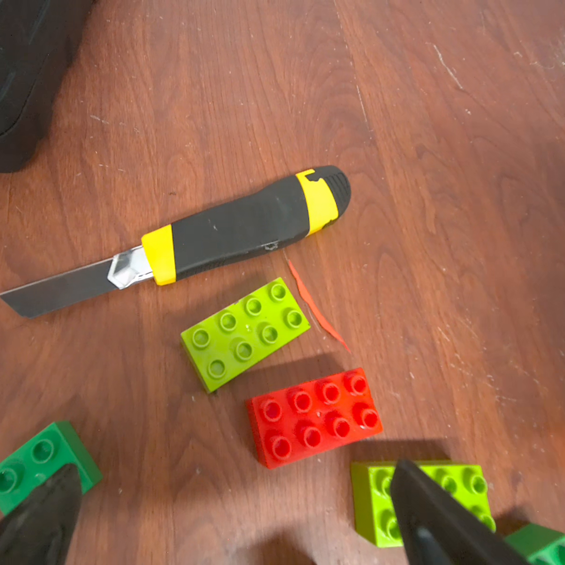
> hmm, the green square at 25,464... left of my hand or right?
left
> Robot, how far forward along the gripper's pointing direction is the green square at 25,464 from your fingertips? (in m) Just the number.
0.026
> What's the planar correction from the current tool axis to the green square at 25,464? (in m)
0.090 left / 0.033 down
